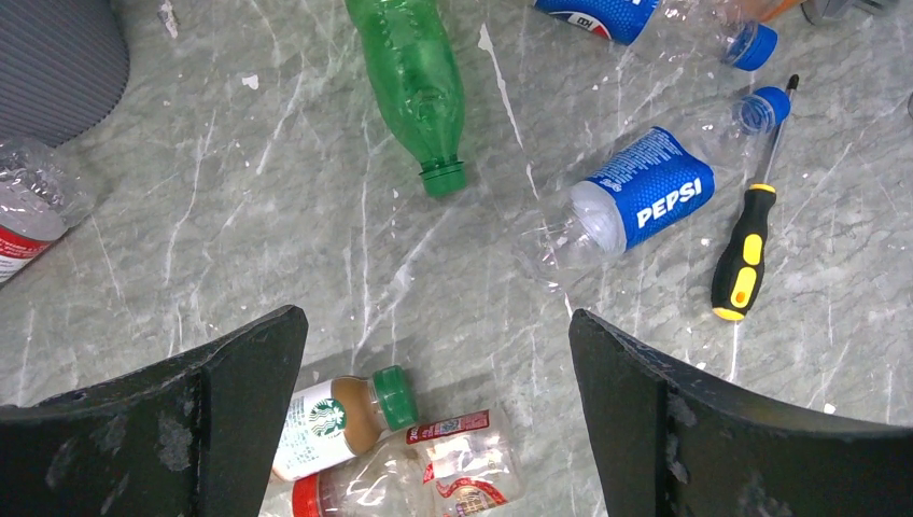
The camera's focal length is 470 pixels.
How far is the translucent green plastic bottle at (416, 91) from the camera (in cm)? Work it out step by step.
True size ≈ 5.6 cm
Endpoints: (378, 103), (459, 78)
Size in the image = √((459 − 378)² + (103 − 78)²) = 85 px
Depth = focal length × true size ÷ size in the image = 470 × 5.6 ÷ 85 = 31.0 cm
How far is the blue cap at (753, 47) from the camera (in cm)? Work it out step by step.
True size ≈ 2.7 cm
Endpoints: (736, 37), (769, 58)
Size in the image = √((769 − 736)² + (58 − 37)²) = 39 px
Depth = focal length × true size ÷ size in the image = 470 × 2.7 ÷ 39 = 32.5 cm
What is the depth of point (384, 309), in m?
0.340
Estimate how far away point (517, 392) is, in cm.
34.2
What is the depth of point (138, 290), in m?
0.332
